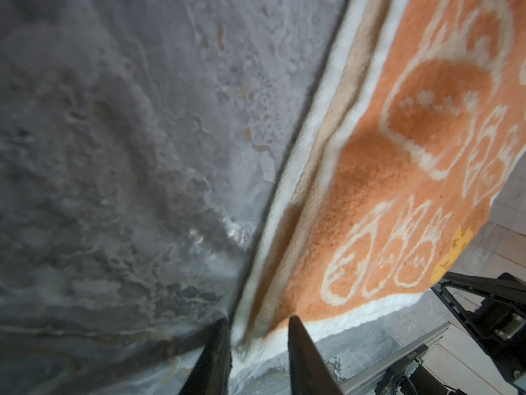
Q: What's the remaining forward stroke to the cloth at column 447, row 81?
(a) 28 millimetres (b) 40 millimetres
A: (b) 40 millimetres
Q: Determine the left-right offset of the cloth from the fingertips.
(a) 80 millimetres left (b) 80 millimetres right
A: (b) 80 millimetres right
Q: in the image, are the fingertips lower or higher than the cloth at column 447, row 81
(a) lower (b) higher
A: (a) lower
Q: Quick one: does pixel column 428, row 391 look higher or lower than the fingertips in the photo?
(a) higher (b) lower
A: (b) lower
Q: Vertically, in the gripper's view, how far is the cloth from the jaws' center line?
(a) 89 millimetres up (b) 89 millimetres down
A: (a) 89 millimetres up
